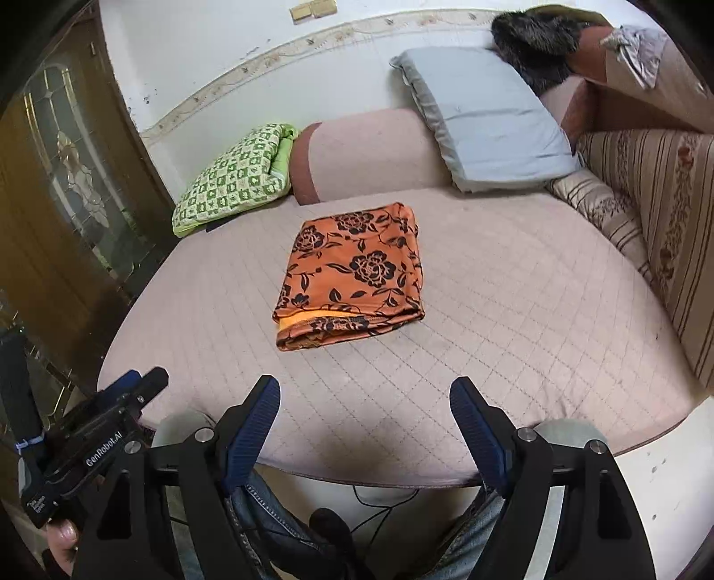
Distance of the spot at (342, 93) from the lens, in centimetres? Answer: That's 80.9 cm.
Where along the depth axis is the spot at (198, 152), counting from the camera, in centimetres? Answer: Roughly 104.4 cm from the viewpoint.
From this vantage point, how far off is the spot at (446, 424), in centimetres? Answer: It's about 29.0 cm away.
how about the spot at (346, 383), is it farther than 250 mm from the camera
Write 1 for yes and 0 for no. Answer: 1
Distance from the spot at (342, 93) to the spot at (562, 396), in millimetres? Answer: I get 1102 mm.
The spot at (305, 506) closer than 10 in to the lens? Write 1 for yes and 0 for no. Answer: 0
